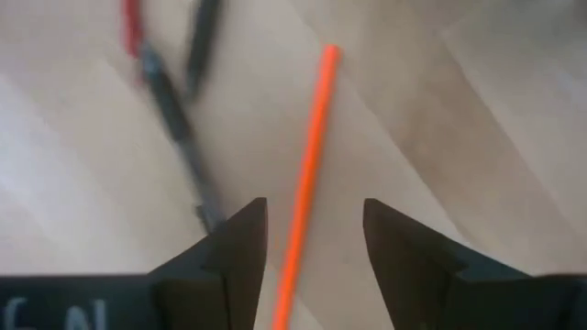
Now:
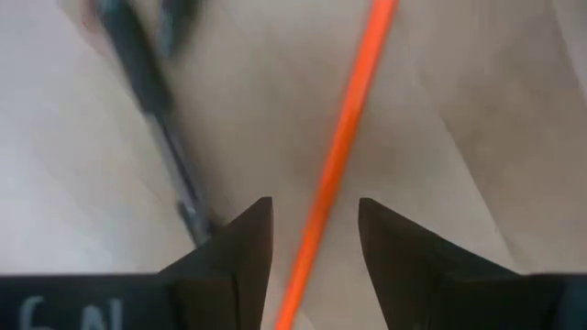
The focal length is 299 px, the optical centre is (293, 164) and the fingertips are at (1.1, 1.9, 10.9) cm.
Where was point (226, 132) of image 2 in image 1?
[231, 152]
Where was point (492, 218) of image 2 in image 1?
[443, 207]
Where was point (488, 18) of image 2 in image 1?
[407, 63]
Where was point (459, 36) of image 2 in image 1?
[389, 75]
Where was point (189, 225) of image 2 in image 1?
[204, 223]
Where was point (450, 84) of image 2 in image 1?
[389, 108]
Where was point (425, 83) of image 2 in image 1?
[371, 108]
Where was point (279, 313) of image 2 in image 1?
[276, 303]
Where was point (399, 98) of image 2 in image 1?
[353, 119]
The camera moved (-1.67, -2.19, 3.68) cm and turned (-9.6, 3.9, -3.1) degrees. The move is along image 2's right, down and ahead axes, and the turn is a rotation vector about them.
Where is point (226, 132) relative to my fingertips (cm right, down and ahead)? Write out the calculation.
In image 1: (231, 152)
Lens distortion: small
With the camera's turn undone = (231, 152) rotated by (9.6, -3.9, 3.1) degrees = (210, 96)
Disparity in y = 96 - 132 = -36 px
Pixels from centre = 96 - 164 = -68 px
Depth = (focal length * move down - pixels from centre * move ahead) / disparity = (299 * (-2.19) - (-68) * 3.68) / (-36) = (-654.81 - (-250.24)) / (-36) = -404.57 / (-36) = 11.2 cm
Right of the camera = (x - centre x) * depth / focal length = (226 - 293) * 11.2 / 299 = -2.5 cm
Down from the camera = (y - centre y) * depth / focal length = (132 - 164) * 11.2 / 299 = -1.2 cm
From the fingertips = (right, down, depth) - fingertips = (-2.5, -1.2, 11.2) - (1.1, 1.9, 10.9) = (-3.6, -3.1, 0.3) cm
Between the fingers? no
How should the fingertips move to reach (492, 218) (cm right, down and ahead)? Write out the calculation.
In image 1: (443, 207)
Lens distortion: small
With the camera's turn undone = (443, 207) rotated by (9.6, -3.9, 3.1) degrees = (416, 163)
Disparity in x = 416 - 492 = -76 px
Pixels from centre = 416 - 293 = 123 px
Depth = (focal length * move right - pixels from centre * move ahead) / disparity = (299 * (-1.67) - 123 * 3.68) / (-76) = (-499.33 - 452.64) / (-76) = -951.97 / (-76) = 12.5 cm
Right of the camera ≈ 8.5 cm
Down from the camera ≈ 2.3 cm
From the fingertips = (right, down, depth) - fingertips = (8.5, 2.3, 12.5) - (1.1, 1.9, 10.9) = (7.4, 0.4, 1.6) cm
Between the fingers? no
